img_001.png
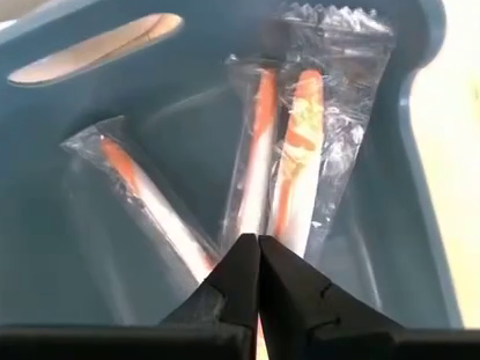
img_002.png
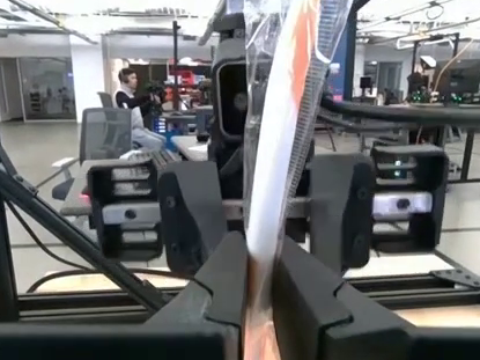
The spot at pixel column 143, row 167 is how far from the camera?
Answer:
19.8 centimetres
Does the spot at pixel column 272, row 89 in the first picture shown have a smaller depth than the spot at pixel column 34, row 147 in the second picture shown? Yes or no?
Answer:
yes
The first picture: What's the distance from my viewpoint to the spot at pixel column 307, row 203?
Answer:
12.9 centimetres
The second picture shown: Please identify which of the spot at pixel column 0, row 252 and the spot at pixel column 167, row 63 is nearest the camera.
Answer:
the spot at pixel column 0, row 252
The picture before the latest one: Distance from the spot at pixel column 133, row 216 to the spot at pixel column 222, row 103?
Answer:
5.8 centimetres
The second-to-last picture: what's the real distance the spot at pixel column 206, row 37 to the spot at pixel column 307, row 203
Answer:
6.4 centimetres
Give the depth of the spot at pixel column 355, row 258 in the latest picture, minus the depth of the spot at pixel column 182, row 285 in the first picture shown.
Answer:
2.9 centimetres
